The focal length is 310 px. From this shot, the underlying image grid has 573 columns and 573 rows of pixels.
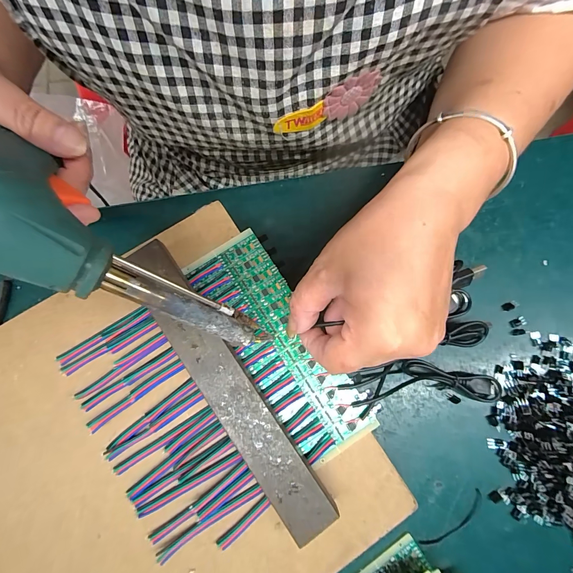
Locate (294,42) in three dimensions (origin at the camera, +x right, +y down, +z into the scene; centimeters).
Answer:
(0.4, -12.4, 15.7)

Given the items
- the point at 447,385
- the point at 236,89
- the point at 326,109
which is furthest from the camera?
the point at 447,385

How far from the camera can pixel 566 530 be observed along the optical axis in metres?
0.234

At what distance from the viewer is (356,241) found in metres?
0.161

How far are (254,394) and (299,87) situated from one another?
191 millimetres

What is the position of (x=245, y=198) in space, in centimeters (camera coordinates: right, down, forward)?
(-3.6, -7.8, 27.4)

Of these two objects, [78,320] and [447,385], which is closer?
[78,320]

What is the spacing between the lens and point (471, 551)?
0.230 m

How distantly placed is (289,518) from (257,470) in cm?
3.3

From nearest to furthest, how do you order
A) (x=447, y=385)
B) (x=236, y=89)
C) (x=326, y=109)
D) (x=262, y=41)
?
(x=262, y=41), (x=236, y=89), (x=326, y=109), (x=447, y=385)

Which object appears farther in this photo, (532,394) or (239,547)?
(532,394)

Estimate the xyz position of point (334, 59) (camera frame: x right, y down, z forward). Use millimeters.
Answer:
(27, -127, 173)

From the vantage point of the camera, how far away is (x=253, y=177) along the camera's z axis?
1.051 ft

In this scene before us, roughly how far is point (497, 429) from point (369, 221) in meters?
0.212

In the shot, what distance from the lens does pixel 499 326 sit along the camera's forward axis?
0.870 ft

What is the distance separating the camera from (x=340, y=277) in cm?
16.6

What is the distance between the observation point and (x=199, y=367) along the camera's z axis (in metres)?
0.197

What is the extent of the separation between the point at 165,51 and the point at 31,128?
0.273 feet

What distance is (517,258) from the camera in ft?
0.894

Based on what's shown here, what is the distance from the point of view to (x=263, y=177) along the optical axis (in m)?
0.319

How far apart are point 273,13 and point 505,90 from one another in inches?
5.67

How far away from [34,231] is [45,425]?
161 millimetres

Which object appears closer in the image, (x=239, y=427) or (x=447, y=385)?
(x=239, y=427)
